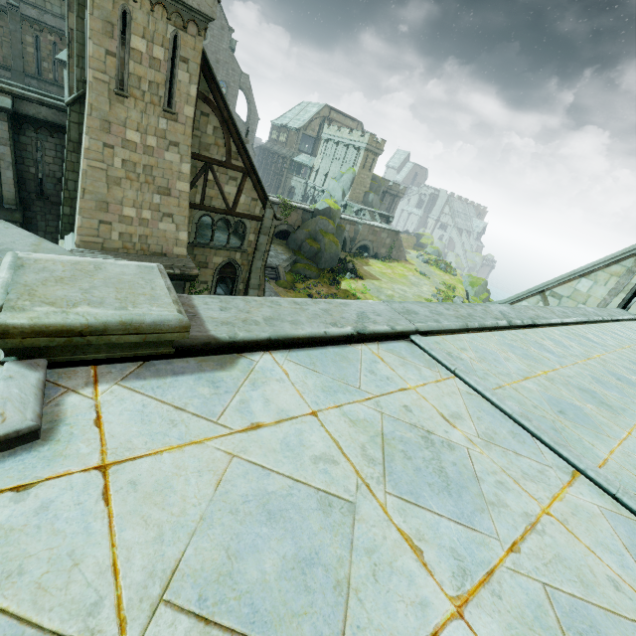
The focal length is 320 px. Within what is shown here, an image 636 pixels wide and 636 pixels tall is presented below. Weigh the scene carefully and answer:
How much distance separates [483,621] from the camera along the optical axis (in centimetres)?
142

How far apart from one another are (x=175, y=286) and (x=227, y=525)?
15776 mm

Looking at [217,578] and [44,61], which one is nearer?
[217,578]

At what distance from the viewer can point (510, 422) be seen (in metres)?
2.96

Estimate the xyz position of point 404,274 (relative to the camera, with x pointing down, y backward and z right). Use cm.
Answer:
(-644, -4738, 1295)

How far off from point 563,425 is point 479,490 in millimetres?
1719

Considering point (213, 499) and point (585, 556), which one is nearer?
point (213, 499)

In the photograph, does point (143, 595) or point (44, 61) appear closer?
point (143, 595)

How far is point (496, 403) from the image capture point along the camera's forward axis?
311 centimetres

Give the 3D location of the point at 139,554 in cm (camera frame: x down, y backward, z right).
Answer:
(92, -124, -70)

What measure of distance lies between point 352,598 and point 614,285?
59.1ft

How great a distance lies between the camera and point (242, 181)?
17.5m

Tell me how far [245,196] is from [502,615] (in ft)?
63.2

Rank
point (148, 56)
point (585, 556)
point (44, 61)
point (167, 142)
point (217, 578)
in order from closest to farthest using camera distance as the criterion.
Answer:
1. point (217, 578)
2. point (585, 556)
3. point (148, 56)
4. point (167, 142)
5. point (44, 61)

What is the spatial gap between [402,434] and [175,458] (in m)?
1.54

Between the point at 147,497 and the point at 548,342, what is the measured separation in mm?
6455

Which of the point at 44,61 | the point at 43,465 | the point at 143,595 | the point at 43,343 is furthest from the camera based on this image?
the point at 44,61

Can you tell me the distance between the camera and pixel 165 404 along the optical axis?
1.90 meters

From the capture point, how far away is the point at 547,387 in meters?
3.87

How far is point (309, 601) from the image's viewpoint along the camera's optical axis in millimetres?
1281

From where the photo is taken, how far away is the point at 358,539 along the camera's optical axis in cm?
156

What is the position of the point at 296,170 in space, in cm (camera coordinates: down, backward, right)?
(-3219, -6938, -466)

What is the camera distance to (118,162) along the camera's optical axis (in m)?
12.4
